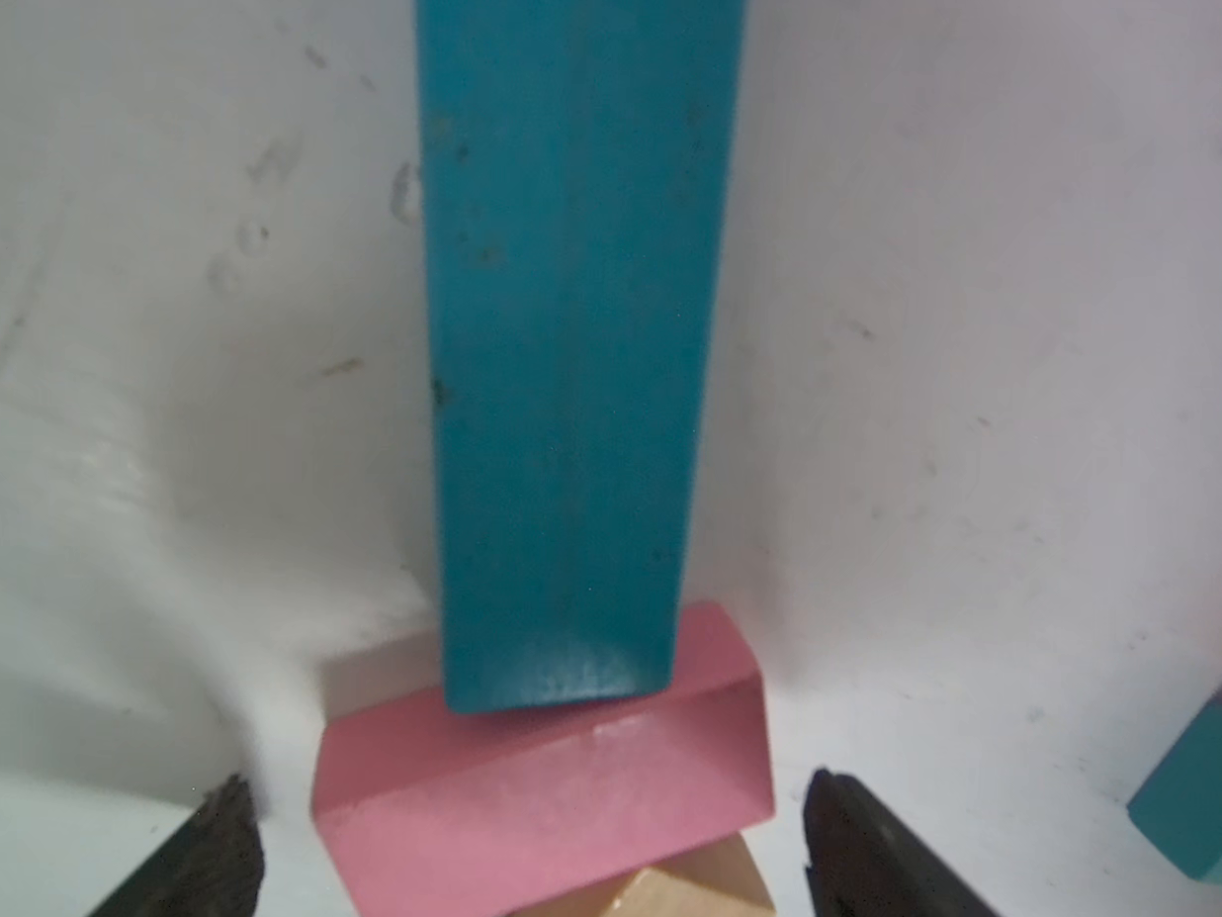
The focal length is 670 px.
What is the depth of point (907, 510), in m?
0.097
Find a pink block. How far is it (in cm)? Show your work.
Location: (472, 816)
Edges: (326, 847), (763, 704)
Apparent span = sqrt((763 - 326)**2 + (847 - 704)**2) = 460 px
Actual span ~ 5.9 cm
Depth = focal length * actual span / apparent span = 670 * 5.9 / 460 = 8.6 cm
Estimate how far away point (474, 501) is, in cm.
7.0
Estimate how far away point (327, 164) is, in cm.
6.8
